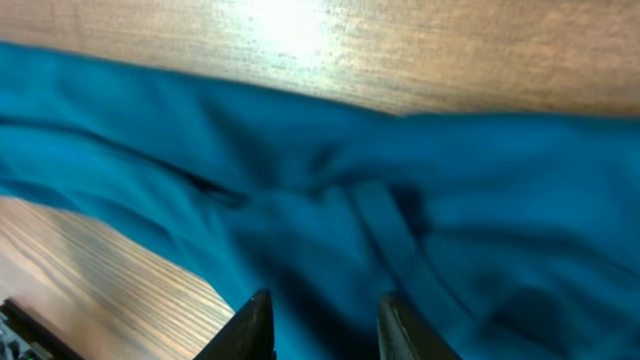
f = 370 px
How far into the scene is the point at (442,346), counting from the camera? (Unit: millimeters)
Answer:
64
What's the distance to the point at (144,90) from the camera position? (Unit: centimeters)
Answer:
28.8
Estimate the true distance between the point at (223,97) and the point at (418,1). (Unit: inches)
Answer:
5.5
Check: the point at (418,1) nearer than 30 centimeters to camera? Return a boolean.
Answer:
True
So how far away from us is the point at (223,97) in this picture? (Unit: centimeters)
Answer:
25.2
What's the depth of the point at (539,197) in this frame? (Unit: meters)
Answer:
0.166
